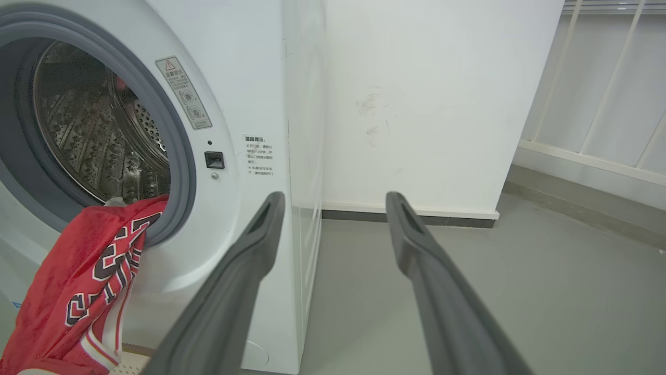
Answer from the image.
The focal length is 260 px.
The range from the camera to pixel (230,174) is 0.331 m.
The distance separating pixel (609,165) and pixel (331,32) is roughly 1.378 m.
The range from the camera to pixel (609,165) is 1.120 m.
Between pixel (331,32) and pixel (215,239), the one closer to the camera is pixel (215,239).
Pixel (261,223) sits 0.094 m from the camera.
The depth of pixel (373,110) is 0.870 m.
